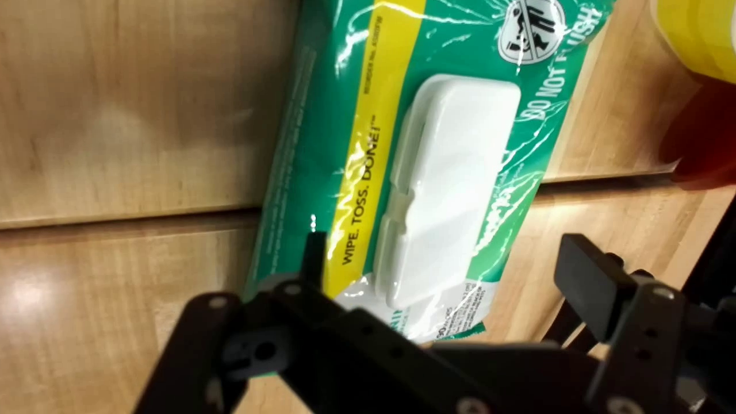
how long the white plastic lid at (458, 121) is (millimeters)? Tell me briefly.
Around 110 millimeters, longest side.

